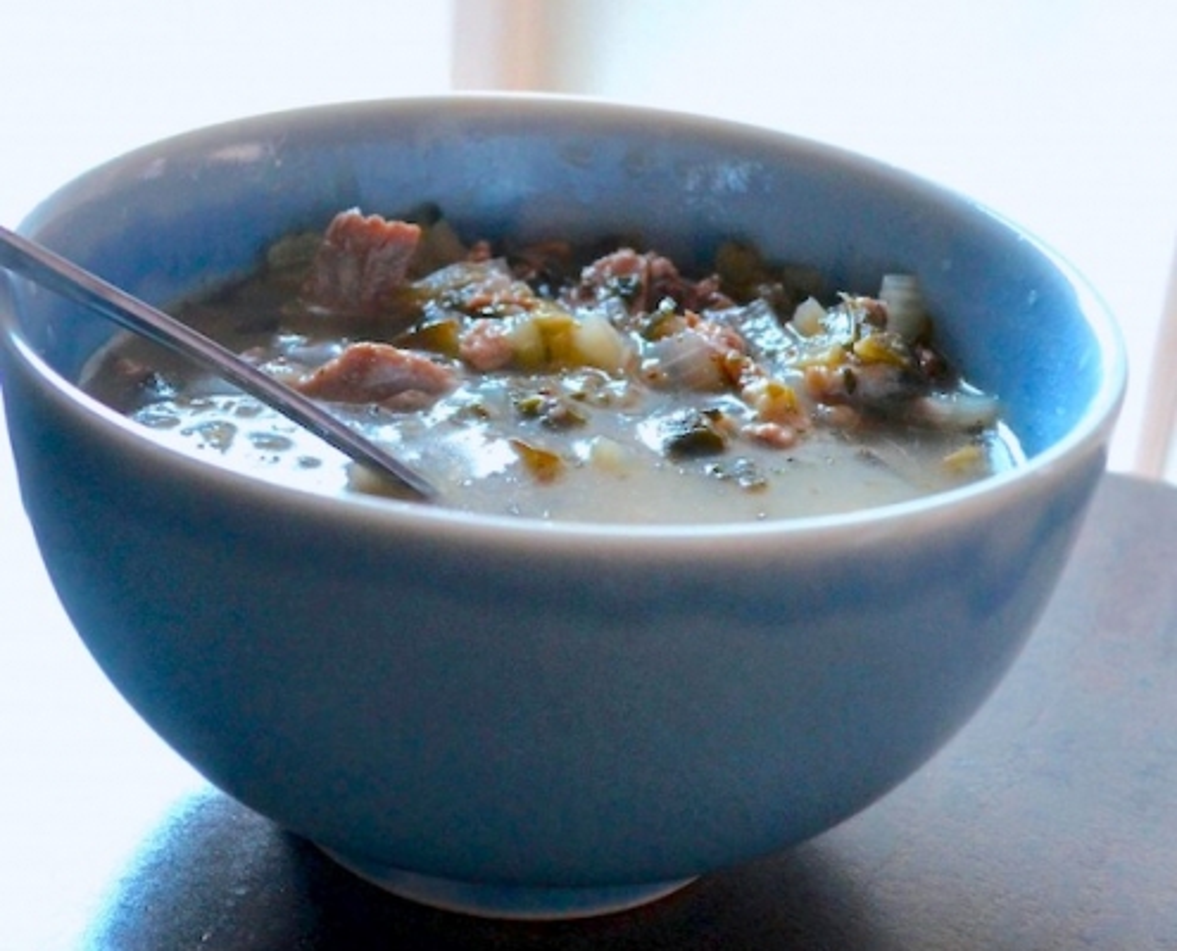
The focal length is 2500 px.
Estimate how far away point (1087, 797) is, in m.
0.400
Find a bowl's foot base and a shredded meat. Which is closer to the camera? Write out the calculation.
Bowl's foot base: at (505, 892), depth ≈ 35.0 cm
Shredded meat: at (379, 376), depth ≈ 39.6 cm
Depths: 35.0 < 39.6
Closer: bowl's foot base
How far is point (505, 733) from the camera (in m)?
0.311
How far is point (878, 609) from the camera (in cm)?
31.3
